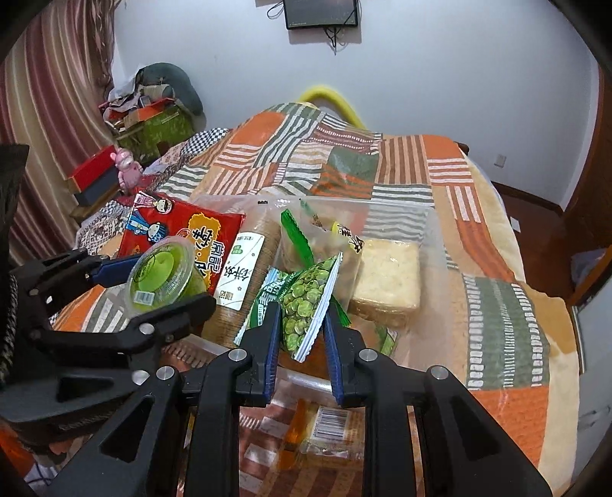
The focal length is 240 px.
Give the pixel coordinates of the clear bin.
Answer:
(432, 245)

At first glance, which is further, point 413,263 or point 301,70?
point 301,70

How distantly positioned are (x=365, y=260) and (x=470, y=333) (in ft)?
0.38

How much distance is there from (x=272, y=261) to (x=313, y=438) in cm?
12.6

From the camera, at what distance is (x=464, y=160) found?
0.42 m

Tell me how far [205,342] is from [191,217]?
4.29 inches

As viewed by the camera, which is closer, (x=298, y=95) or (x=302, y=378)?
(x=302, y=378)

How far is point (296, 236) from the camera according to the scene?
15.1cm

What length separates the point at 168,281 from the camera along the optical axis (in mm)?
119

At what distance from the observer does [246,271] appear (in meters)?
0.16

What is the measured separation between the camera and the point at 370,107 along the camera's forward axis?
118.9 cm

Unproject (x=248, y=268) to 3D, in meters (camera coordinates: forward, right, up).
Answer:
(0.163, -0.035, -0.010)

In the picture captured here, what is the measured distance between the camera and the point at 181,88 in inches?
46.73

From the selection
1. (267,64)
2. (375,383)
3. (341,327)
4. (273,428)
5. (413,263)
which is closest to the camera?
(375,383)

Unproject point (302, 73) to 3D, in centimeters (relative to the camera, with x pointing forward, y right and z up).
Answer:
(112.6, 2.1, 108.8)

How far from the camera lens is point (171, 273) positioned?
0.12 meters

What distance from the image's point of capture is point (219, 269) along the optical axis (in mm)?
186

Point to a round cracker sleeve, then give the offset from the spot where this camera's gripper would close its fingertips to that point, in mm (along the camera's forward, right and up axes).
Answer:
(249, 268), offset (34, -36, 27)

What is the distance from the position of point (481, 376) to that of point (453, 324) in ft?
0.18

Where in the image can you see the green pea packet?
[306, 302]
